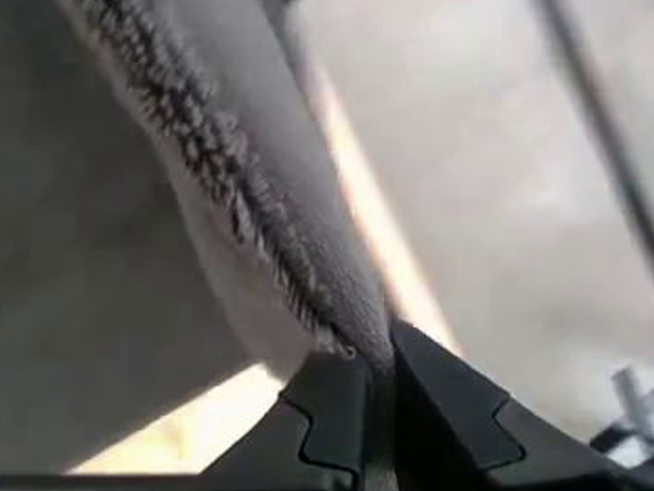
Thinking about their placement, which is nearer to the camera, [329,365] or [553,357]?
[329,365]

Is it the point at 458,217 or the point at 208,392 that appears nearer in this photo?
the point at 208,392

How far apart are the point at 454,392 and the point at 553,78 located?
1.716 m

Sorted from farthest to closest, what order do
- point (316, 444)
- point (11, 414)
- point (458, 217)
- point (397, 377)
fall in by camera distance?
point (458, 217) > point (11, 414) > point (397, 377) > point (316, 444)

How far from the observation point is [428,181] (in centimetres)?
149.1

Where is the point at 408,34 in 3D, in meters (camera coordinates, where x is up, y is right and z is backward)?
(0.515, 0.199, -1.456)

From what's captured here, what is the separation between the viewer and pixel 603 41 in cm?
166.6

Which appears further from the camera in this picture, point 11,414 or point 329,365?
point 11,414

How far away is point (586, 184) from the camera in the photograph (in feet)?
5.458

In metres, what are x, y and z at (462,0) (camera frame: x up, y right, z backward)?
(0.617, 0.341, -1.506)

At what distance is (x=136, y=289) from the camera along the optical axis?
13.98 inches

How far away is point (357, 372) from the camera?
8.1 centimetres

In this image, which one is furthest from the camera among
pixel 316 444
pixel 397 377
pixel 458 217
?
pixel 458 217

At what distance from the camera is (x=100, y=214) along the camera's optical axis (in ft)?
1.137

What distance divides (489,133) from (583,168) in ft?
1.055

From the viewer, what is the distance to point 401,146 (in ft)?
4.789

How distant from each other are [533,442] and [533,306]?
65.05 inches

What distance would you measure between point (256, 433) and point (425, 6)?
5.092 ft

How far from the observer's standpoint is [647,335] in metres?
1.763

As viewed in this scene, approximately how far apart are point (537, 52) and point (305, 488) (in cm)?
173.9

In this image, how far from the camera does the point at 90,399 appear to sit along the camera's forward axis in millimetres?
349

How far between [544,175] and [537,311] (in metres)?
0.369

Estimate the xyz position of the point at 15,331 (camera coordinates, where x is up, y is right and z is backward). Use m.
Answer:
(-0.049, -0.175, -0.333)
